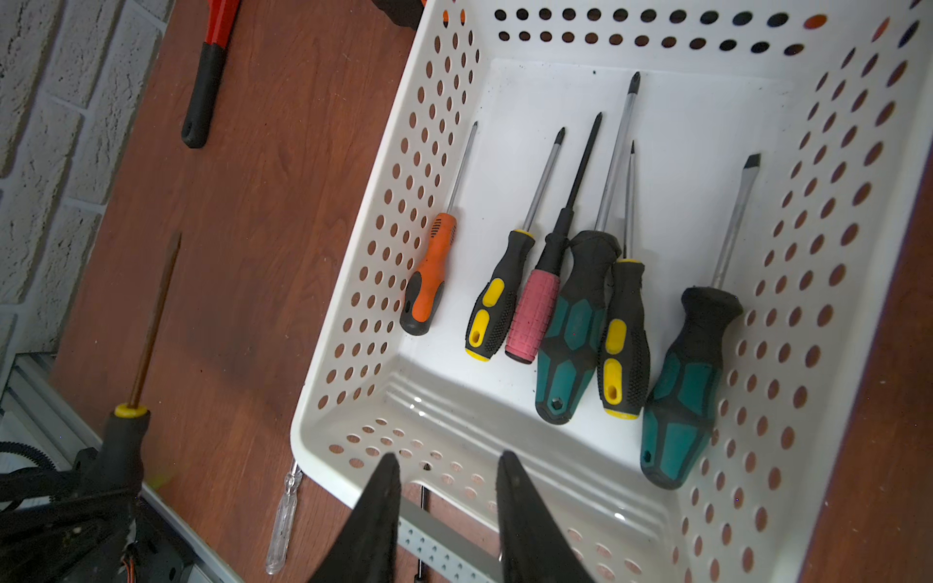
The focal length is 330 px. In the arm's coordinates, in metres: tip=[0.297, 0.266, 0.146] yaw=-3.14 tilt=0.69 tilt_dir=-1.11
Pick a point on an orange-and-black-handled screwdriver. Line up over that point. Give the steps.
Orange-and-black-handled screwdriver: at (425, 284)
Spot straight below the gripper: (514, 393)
Gap right in the image ≈ -0.055 m
Gap up in the image ≈ 0.069 m
Image right, in the arm's axes = (cos(yaw), sin(yaw)) = (cos(-3.14), sin(-3.14)) = (-1.000, -0.002)
Image up, in the arm's axes = (-sin(yaw), cos(yaw)) = (0.002, -1.000)
Move = gap right × image right + gap up × image up = -0.055 × (-1.000, -0.002) + 0.069 × (0.002, -1.000) = (0.055, -0.069) m
Goal = tip + move = (0.297, 0.266) + (0.055, -0.069) = (0.352, 0.197) m
Length of the move = √(0.055² + (-0.069)²) = 0.088 m
Lined up before moving (within 0.02 m)? 0.088 ≥ 0.02, so no
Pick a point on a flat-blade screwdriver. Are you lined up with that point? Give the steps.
Flat-blade screwdriver: at (493, 308)
Spot straight below the gripper: (514, 393)
Gap right in the image ≈ -0.008 m
Gap up in the image ≈ 0.052 m
Image right, in the arm's axes = (cos(yaw), sin(yaw)) = (cos(-3.14), sin(-3.14)) = (-1.000, -0.002)
Image up, in the arm's axes = (-sin(yaw), cos(yaw)) = (0.002, -1.000)
Move = gap right × image right + gap up × image up = -0.008 × (-1.000, -0.002) + 0.052 × (0.002, -1.000) = (0.008, -0.052) m
Goal = tip + move = (0.297, 0.266) + (0.008, -0.052) = (0.305, 0.214) m
Length of the move = √(0.008² + (-0.052)²) = 0.053 m
Lined up (within 0.02 m)? 0.053 ≥ 0.02, so no
